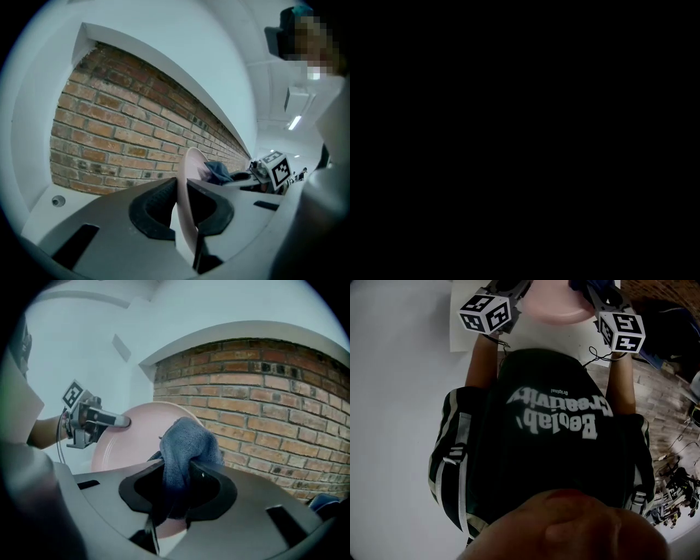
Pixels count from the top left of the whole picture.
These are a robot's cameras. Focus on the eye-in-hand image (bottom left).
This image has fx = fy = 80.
measured depth of the bunched blue cloth @ (187,447) ... 3.8 inches
sensor-to-point (158,390) distance ... 25.3 inches
camera-nearest of point (199,405) and point (228,445) ... point (228,445)
distance from camera to point (218,372) ... 13.2 inches
